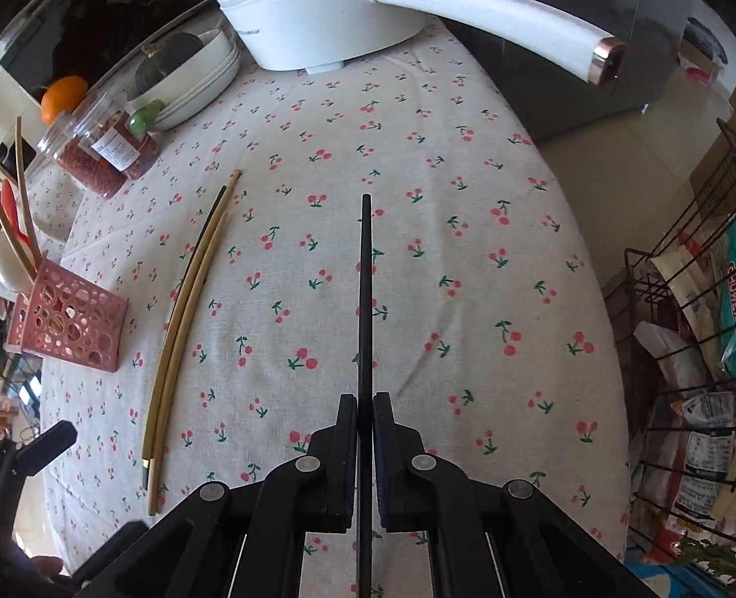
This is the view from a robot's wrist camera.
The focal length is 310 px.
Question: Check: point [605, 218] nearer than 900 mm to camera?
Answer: Yep.

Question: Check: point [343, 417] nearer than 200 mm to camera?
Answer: Yep.

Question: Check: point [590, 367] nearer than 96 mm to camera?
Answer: Nope.

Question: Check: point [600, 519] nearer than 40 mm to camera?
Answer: Nope.

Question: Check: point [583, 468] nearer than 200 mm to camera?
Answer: Yep.

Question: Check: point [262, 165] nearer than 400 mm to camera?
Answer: Yep.

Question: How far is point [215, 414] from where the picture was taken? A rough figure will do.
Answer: Approximately 166 mm.

